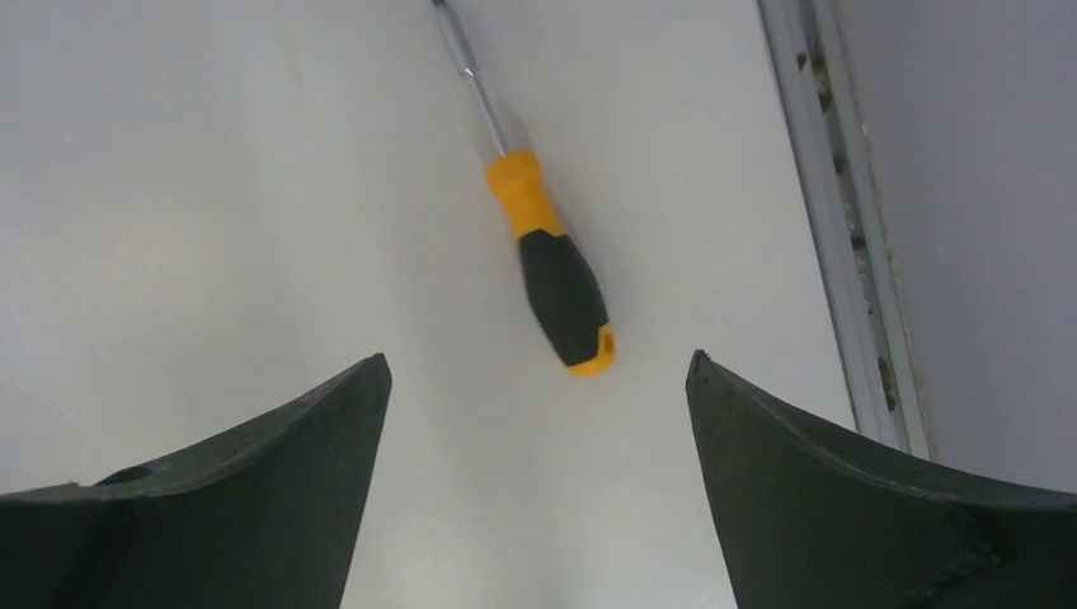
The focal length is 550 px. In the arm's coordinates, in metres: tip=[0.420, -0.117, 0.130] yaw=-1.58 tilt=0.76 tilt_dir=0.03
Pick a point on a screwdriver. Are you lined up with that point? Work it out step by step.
Screwdriver: at (559, 278)
Going straight down, the gripper lands at: (548, 313)
Error right in the picture: about 0.005 m
Error up in the picture: about 0.016 m
Picture right, in the arm's axes = (cos(yaw), sin(yaw)) = (cos(-1.58), sin(-1.58)) = (-0.009, -1.000)
Picture up, in the arm's axes = (-sin(yaw), cos(yaw)) = (1.000, -0.009)
Move = error right * picture right + error up * picture up = 0.005 * (-0.009, -1.000) + 0.016 * (1.000, -0.009) = (0.016, -0.005) m
Target = tip + move = (0.420, -0.117) + (0.016, -0.005) = (0.436, -0.122) m
Length of the move = sqrt(0.016^2 + (-0.005)^2) = 0.017 m
Lined up (within 0.02 m)? 0.017 < 0.02, so yes
